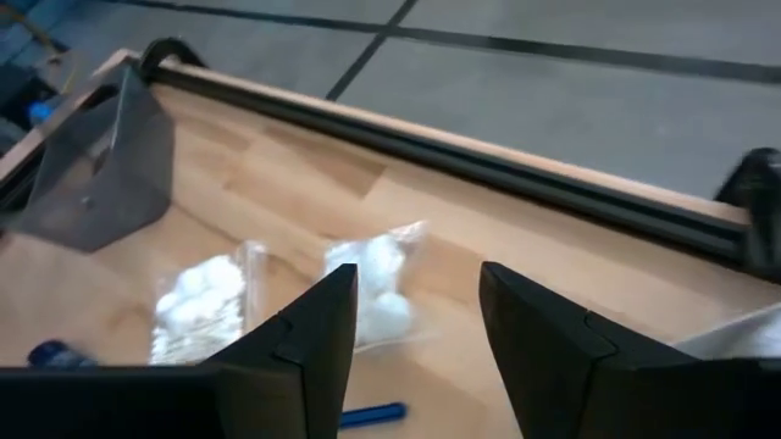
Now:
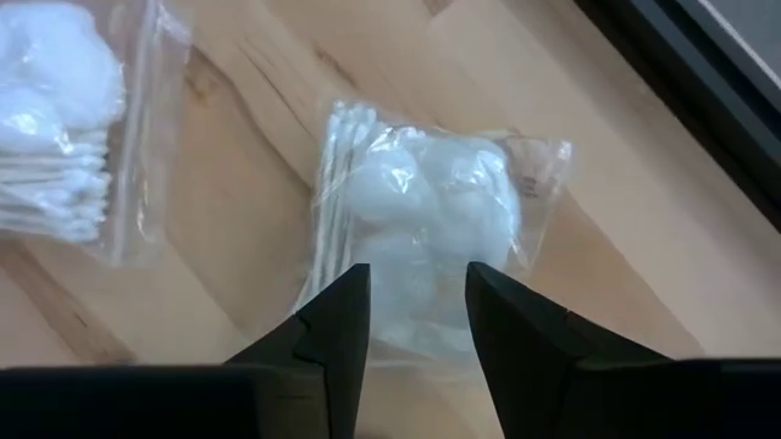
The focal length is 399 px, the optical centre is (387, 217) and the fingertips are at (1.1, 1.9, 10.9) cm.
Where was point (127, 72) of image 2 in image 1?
[244, 271]
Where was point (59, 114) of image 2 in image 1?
[221, 296]
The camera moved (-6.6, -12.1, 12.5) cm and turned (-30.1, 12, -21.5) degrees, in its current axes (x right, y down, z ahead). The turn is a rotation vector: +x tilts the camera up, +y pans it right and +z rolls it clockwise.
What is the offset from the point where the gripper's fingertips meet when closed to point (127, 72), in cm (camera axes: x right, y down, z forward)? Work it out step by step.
Same point in image 1: (244, 271)
Lens distortion: small
Without the rotation = (244, 271) rotated by (30.1, -12, 21.5) degrees = (149, -42)
Disparity in y = -42 - 72 = -114 px
Pixels from centre = -42 - 217 = -259 px
Depth = (focal length * move down - pixels from centre * move ahead) / disparity = (399 * (-12.1) - (-259) * 12.5) / (-114) = (-4827.9 - (-3237.5)) / (-114) = -1590.4 / (-114) = 14.0 cm
Right of the camera: about -9.3 cm
Down from the camera: about -5.1 cm
From the fingertips = (right, down, depth) - fingertips = (-9.3, -5.1, 14.0) - (1.1, 1.9, 10.9) = (-10.4, -7.0, 3.1) cm
Between the fingers? no
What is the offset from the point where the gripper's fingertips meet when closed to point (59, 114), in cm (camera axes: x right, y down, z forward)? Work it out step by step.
Same point in image 1: (221, 296)
Lens distortion: small
Without the rotation = (221, 296) rotated by (30.1, -12, 21.5) degrees = (114, -22)
Disparity in y = -22 - 114 = -136 px
Pixels from centre = -22 - 217 = -239 px
Depth = (focal length * move down - pixels from centre * move ahead) / disparity = (399 * (-12.1) - (-239) * 12.5) / (-136) = (-4827.9 - (-2987.5)) / (-136) = -1840.4 / (-136) = 13.5 cm
Right of the camera: about -11.3 cm
Down from the camera: about -3.5 cm
From the fingertips = (right, down, depth) - fingertips = (-11.3, -3.5, 13.5) - (1.1, 1.9, 10.9) = (-12.4, -5.4, 2.6) cm
Between the fingers? no
